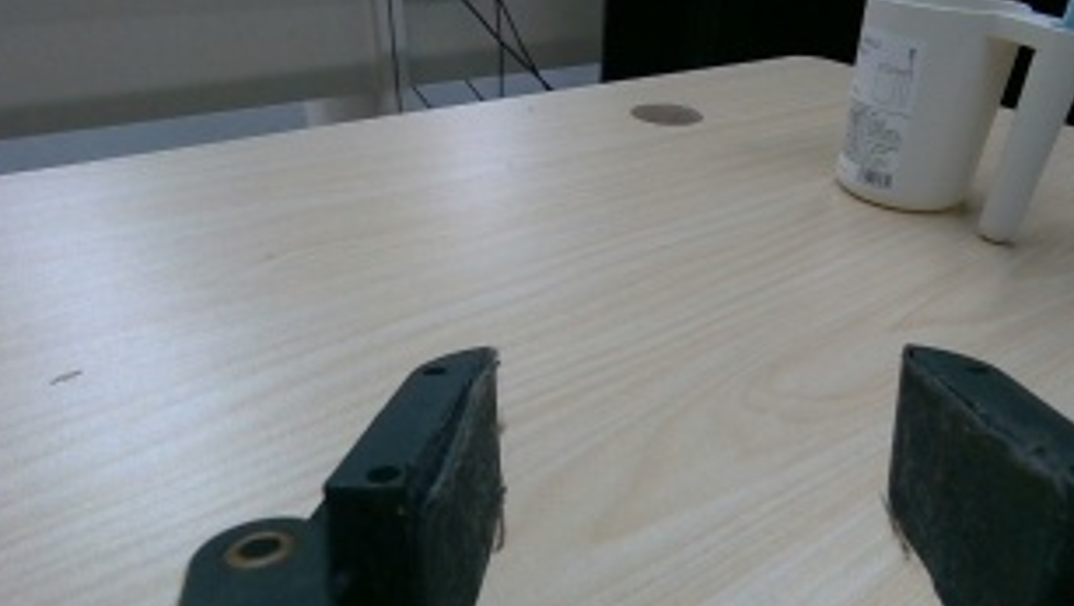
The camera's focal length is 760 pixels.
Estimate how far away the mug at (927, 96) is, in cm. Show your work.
True size ≈ 9.6 cm
Opposite edges: (854, 74), (1055, 135)
Apparent size = √((1055 - 854)² + (135 - 74)²) = 210 px
Distance = focal length × true size / apparent size = 760 × 9.6 / 210 = 34.7 cm
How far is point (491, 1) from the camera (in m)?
1.619
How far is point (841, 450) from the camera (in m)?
0.229
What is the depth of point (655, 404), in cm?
24.1
